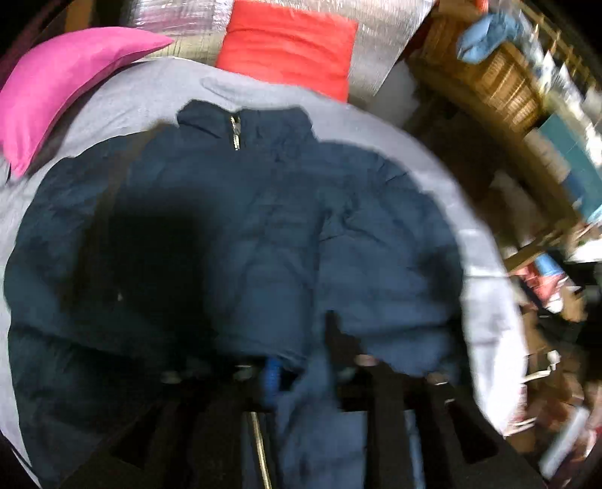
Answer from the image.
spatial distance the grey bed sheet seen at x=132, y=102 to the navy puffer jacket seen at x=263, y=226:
33.5cm.
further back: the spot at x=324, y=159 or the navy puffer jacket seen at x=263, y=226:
The spot at x=324, y=159.
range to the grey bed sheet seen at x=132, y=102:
22.9cm.
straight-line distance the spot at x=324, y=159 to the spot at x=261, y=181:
8.7cm.
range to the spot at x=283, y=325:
14.0cm.
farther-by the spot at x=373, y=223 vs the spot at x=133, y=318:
8.5cm.
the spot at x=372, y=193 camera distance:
22.5cm.
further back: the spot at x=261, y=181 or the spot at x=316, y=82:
The spot at x=316, y=82.
